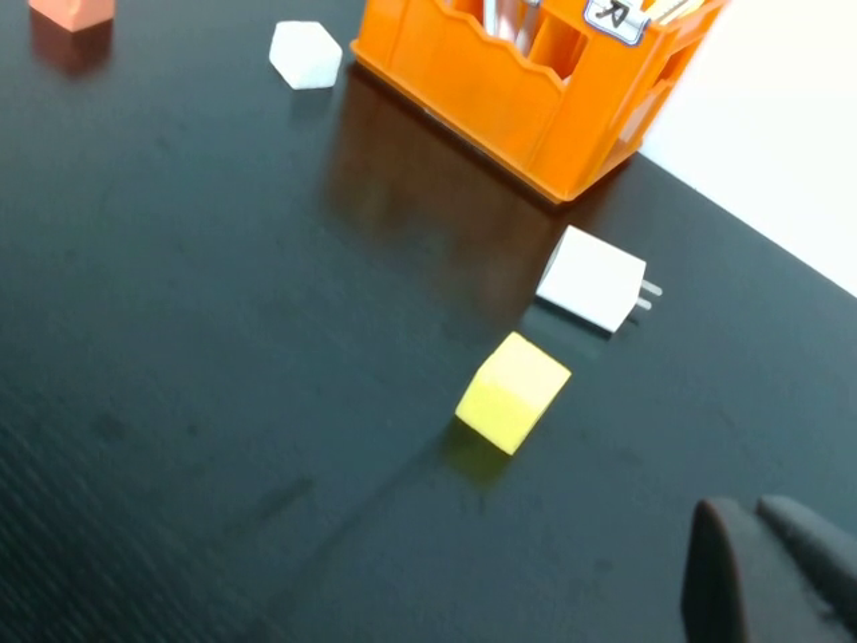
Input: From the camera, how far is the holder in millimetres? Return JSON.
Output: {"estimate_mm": 544}
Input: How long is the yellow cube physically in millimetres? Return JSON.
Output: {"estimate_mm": 51}
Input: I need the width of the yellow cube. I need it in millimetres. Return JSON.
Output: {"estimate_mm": 37}
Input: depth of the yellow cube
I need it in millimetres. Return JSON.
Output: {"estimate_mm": 378}
